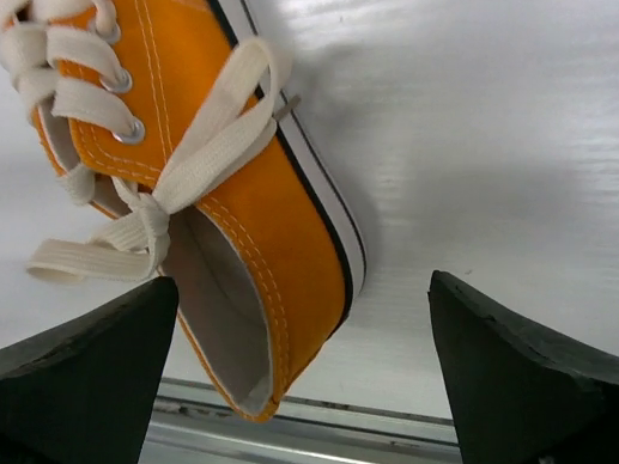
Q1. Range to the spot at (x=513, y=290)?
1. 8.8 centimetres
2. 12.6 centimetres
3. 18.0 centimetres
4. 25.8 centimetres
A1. 3

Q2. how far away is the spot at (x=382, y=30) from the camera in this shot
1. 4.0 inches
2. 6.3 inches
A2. 2

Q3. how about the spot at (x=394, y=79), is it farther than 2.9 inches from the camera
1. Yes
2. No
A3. 1

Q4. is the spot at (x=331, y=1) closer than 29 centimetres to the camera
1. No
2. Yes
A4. 2

